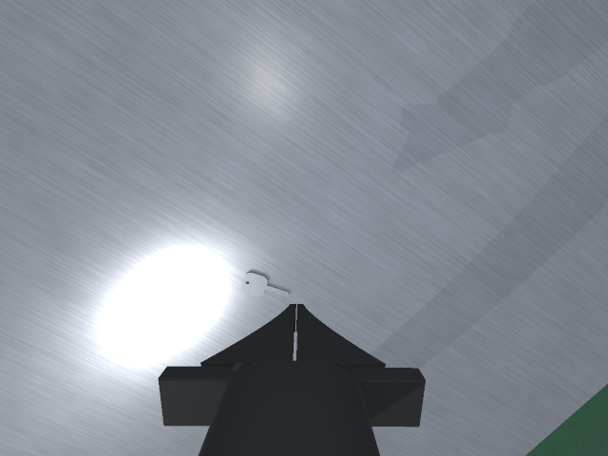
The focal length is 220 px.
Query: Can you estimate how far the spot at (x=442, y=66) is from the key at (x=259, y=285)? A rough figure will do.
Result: 29 cm
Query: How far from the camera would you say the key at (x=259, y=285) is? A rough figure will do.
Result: 26 cm
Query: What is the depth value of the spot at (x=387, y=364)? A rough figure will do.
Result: 29 cm
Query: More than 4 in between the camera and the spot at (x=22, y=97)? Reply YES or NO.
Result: YES
